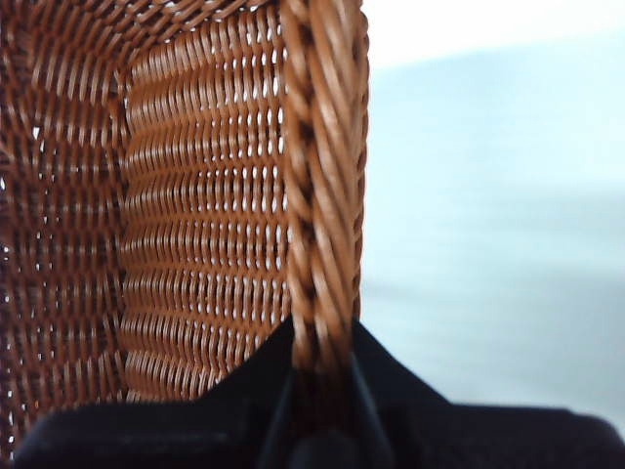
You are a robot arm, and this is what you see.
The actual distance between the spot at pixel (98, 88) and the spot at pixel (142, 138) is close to 4 centimeters.
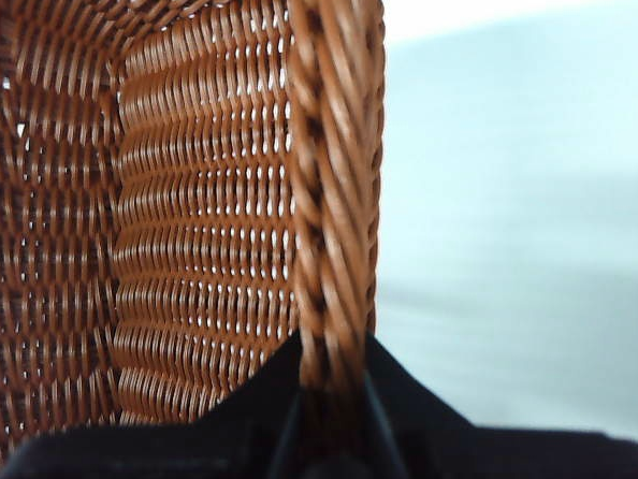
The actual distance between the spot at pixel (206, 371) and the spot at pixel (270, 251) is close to 6 centimeters.
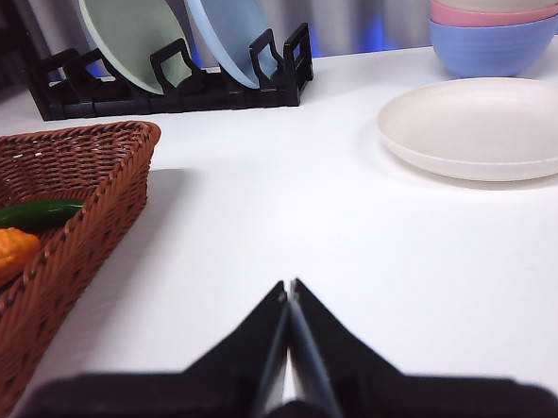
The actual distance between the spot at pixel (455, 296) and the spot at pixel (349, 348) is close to 19 centimeters.
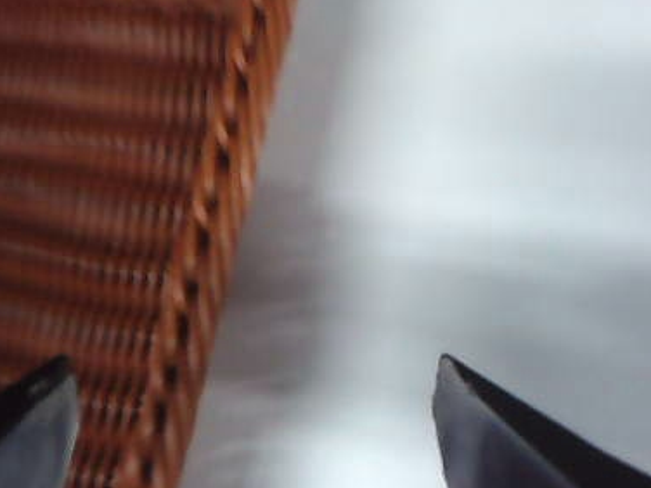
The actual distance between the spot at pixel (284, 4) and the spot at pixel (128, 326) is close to 12 centimeters.
